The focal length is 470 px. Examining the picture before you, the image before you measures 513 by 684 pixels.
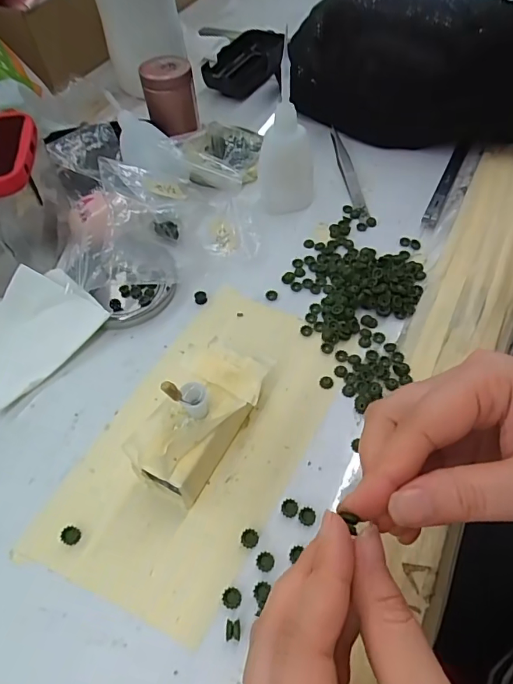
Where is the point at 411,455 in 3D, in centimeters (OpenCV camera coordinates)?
(5.8, 4.3, 17.4)

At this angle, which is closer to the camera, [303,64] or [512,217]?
[512,217]

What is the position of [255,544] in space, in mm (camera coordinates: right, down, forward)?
(0, 102, 235)

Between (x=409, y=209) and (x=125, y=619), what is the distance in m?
0.34

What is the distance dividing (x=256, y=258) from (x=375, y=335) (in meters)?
0.10

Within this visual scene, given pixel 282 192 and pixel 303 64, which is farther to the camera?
pixel 303 64

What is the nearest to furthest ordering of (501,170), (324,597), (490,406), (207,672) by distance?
1. (324,597)
2. (490,406)
3. (207,672)
4. (501,170)

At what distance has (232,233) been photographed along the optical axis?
1.186ft

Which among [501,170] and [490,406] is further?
[501,170]

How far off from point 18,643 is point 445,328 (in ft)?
0.94

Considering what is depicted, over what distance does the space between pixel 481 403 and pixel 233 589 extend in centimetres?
14.4

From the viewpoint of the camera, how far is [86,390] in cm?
29.3

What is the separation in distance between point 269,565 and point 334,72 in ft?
1.31

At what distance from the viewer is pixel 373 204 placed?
37.8 cm

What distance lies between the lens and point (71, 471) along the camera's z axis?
10.45 inches

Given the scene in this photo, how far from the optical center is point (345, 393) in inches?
11.12

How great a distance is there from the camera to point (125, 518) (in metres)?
0.25

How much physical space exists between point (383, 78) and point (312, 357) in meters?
0.27

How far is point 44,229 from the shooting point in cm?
35.0

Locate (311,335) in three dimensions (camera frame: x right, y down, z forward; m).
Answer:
(0.037, -0.005, 0.308)

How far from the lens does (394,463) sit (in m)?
0.17

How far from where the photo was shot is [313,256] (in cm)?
34.8

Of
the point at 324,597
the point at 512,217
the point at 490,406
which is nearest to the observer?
the point at 324,597
